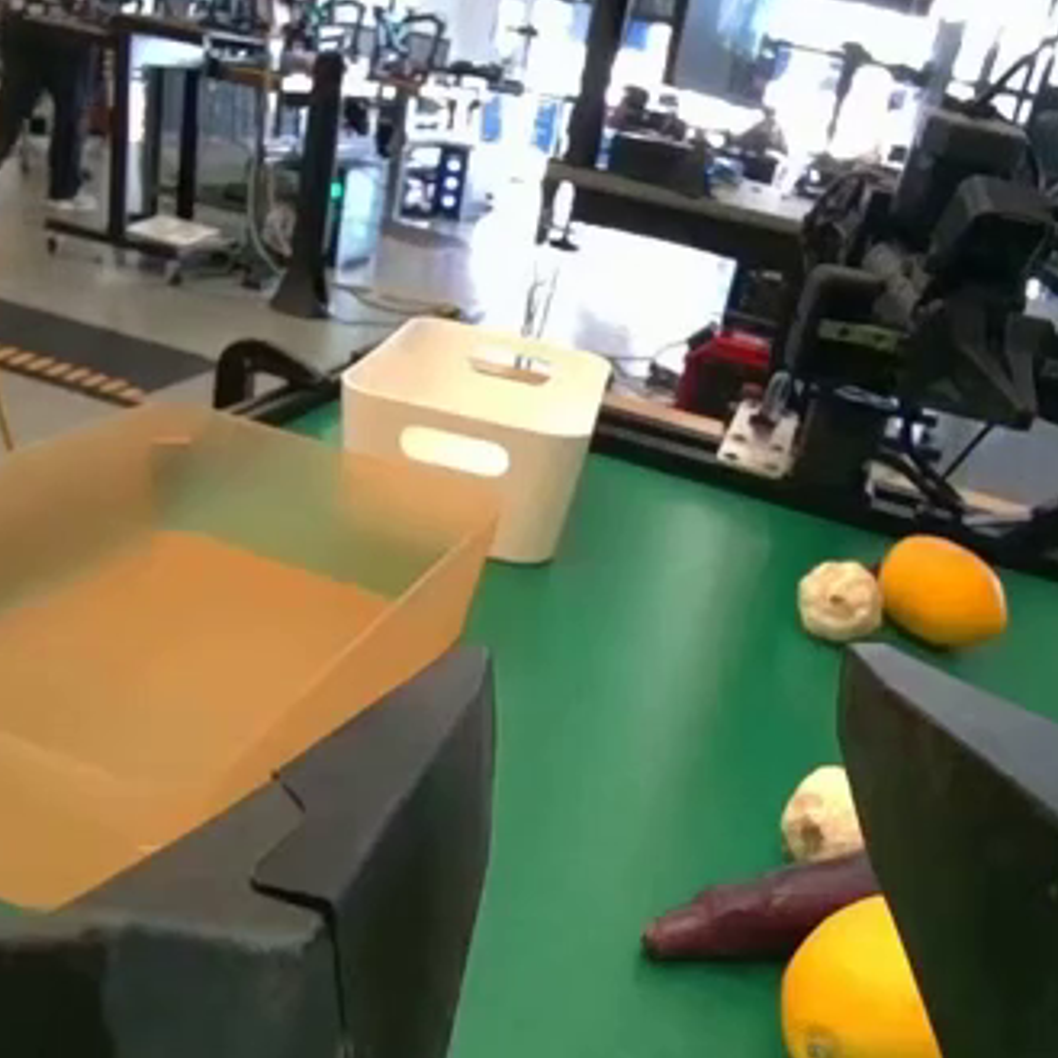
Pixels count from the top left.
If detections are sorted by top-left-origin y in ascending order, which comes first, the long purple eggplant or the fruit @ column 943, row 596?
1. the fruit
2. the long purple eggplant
1
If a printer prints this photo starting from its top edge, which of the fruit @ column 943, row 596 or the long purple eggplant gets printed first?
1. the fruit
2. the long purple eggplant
1
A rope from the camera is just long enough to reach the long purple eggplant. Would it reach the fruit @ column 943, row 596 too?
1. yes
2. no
2
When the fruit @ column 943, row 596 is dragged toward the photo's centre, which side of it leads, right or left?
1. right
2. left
2
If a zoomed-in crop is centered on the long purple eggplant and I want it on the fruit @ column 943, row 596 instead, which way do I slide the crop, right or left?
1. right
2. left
1
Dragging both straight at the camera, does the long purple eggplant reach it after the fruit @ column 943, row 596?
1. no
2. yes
1
